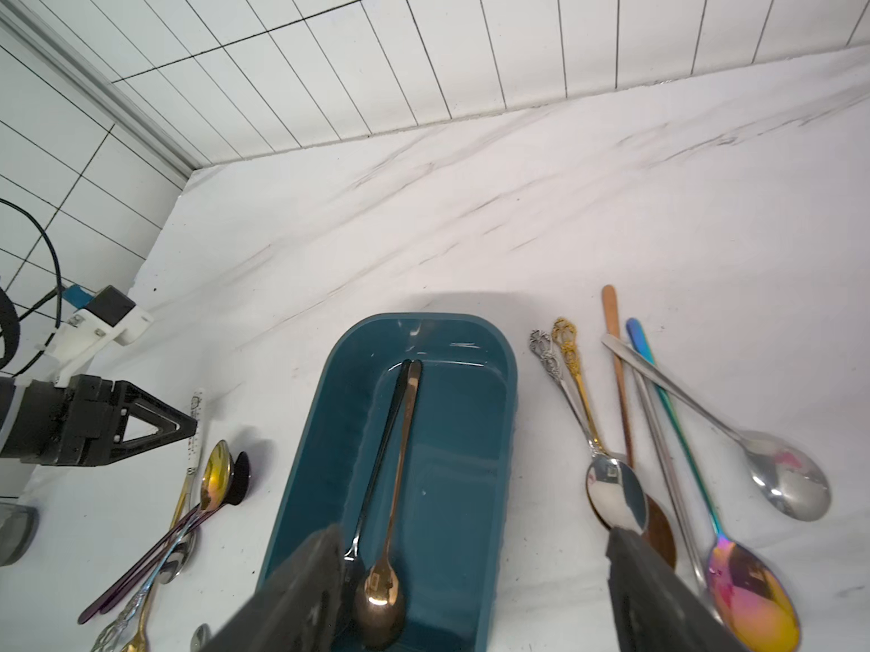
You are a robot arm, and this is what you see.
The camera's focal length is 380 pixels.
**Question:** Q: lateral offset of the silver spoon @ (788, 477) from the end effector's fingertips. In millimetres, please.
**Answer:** right: 202

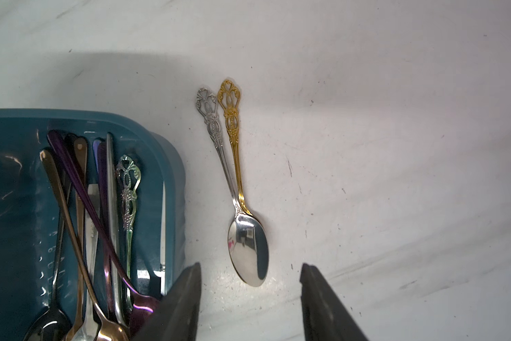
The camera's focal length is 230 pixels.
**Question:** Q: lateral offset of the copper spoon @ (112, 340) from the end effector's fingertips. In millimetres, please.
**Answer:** left: 123

